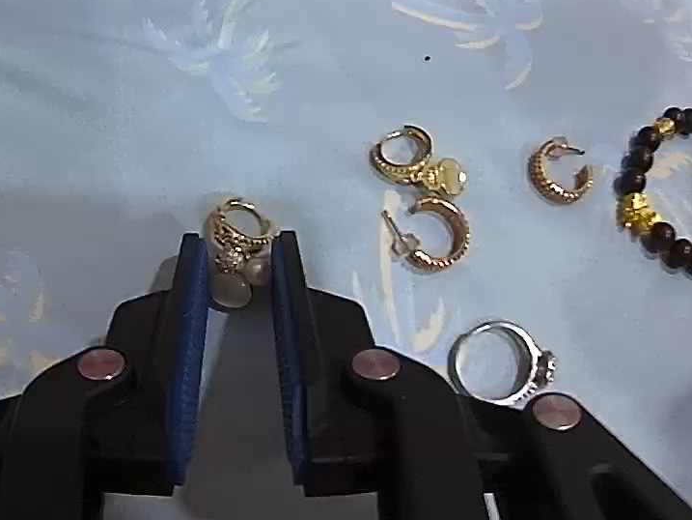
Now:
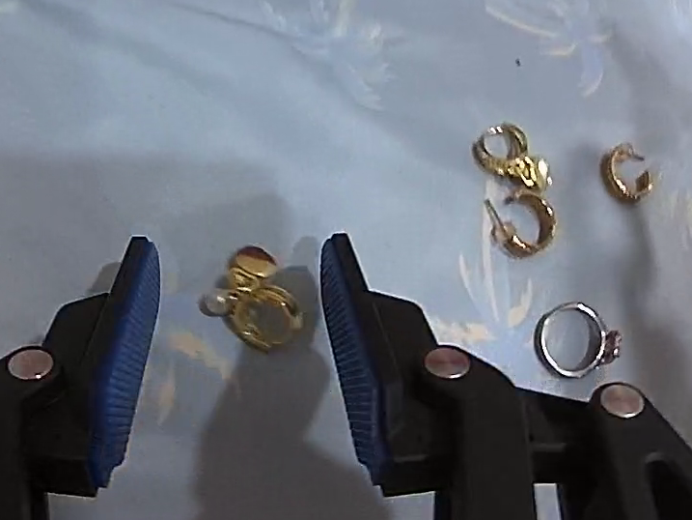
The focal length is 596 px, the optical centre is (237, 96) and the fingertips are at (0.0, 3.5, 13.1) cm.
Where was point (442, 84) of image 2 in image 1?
[336, 89]
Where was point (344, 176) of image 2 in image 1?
[217, 194]
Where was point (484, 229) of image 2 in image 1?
[381, 244]
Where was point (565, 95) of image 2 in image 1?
[488, 88]
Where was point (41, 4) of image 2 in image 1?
out of view
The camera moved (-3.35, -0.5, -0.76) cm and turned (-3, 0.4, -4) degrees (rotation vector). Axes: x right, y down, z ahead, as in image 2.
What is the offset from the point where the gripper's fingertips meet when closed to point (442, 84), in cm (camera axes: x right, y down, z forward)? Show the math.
In image 1: (336, 89)
Lens distortion: too large to triangulate
Depth by eye ≈ 16.3 cm
Right of the camera ≈ 5.8 cm
Down from the camera ≈ -0.3 cm
Offset = (right, down, depth) - fingertips = (5.8, -0.3, 16.3) - (0.0, 3.5, 13.1) = (5.8, -3.8, 3.2) cm
Would the fingertips close on that exact spot? no
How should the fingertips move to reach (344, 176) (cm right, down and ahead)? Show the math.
In image 1: (217, 194)
Lens distortion: small
With the camera's turn undone = (217, 194) rotated by (3, -0.4, 4) degrees = (207, 160)
Shift in x = 207 - 344 = -137 px
Pixels from centre = 207 - 237 = -30 px
Depth = (focal length * move right - pixels from centre * move ahead) / shift = (596 * (-3.35) - (-30) * (-0.76)) / (-137) = (-1996.6 - 22.8) / (-137) = -2019.4 / (-137) = 14.7 cm
Right of the camera = (x - centre x) * depth / focal length = (344 - 237) * 14.7 / 596 = 2.6 cm
Down from the camera = (y - centre y) * depth / focal length = (176 - 96) * 14.7 / 596 = 2.0 cm
Offset = (right, down, depth) - fingertips = (2.6, 2.0, 14.7) - (0.0, 3.5, 13.1) = (2.6, -1.5, 1.6) cm
Would the fingertips close on that exact spot? no
